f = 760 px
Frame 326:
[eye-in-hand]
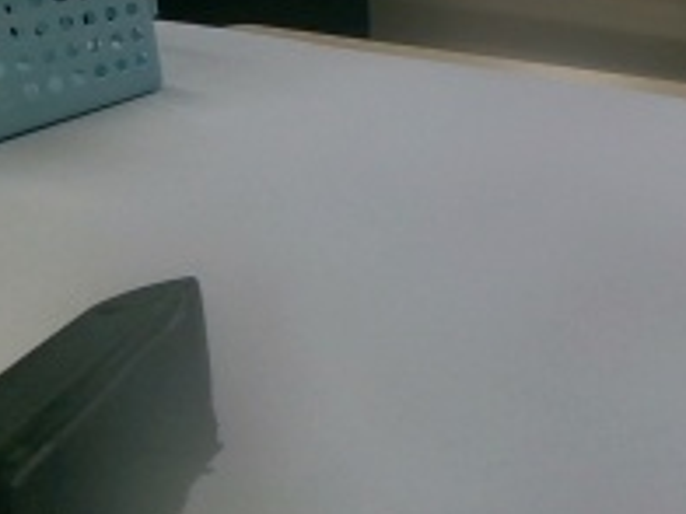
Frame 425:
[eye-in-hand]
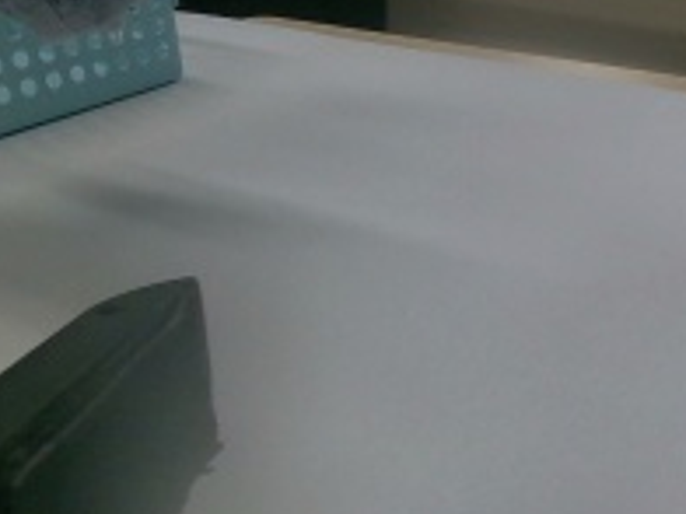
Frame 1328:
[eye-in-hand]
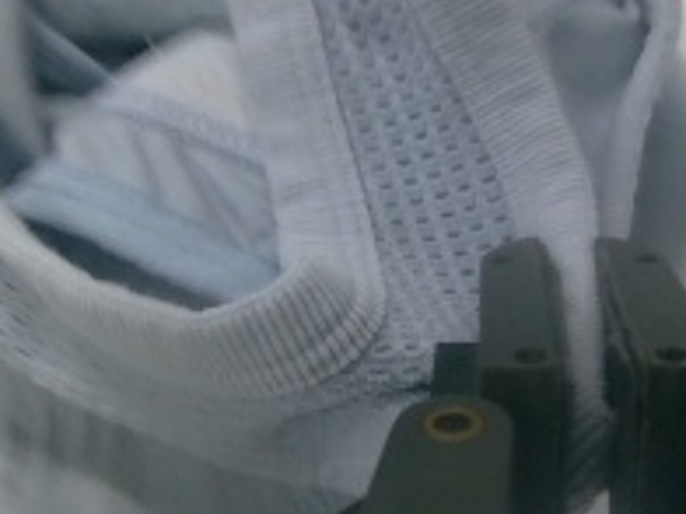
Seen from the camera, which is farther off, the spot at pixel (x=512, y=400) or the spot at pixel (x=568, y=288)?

Given the spot at pixel (x=512, y=400) and the spot at pixel (x=568, y=288), the farther one from the lens is the spot at pixel (x=568, y=288).

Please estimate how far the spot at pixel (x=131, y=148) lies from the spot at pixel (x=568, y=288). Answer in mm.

Going straight from the spot at pixel (x=131, y=148) to the spot at pixel (x=568, y=288) covers 77mm.

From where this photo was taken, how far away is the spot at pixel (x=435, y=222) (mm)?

The spot at pixel (x=435, y=222) appears at a camera distance of 106mm.

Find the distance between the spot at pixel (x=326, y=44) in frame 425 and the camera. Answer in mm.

Looking through the camera, the spot at pixel (x=326, y=44) in frame 425 is about 599mm away.

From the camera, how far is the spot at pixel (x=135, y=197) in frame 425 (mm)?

The z-distance from the camera to the spot at pixel (x=135, y=197) in frame 425 is 373mm.

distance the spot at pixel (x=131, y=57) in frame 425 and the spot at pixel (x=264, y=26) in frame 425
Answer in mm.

Measured in 3D, the distance from the spot at pixel (x=131, y=57) in frame 425 to the spot at pixel (x=264, y=26) in frame 425 is 182mm.

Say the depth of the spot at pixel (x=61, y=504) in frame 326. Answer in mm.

The spot at pixel (x=61, y=504) in frame 326 appears at a camera distance of 66mm.

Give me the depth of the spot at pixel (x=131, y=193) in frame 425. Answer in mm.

The distance between the lens and the spot at pixel (x=131, y=193) in frame 425 is 376mm.

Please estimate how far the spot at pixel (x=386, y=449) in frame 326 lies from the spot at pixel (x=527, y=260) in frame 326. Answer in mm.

The distance from the spot at pixel (x=386, y=449) in frame 326 to the spot at pixel (x=527, y=260) in frame 326 is 112mm.

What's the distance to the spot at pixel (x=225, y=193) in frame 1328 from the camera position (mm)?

The camera is separated from the spot at pixel (x=225, y=193) in frame 1328 by 126mm.

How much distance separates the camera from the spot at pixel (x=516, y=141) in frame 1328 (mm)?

Along the camera's viewing axis, the spot at pixel (x=516, y=141) in frame 1328 is 107mm out.

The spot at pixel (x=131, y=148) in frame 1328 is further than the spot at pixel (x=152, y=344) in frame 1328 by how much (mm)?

With the spot at pixel (x=152, y=344) in frame 1328 set to zero depth, the spot at pixel (x=131, y=148) in frame 1328 sits at 29mm.

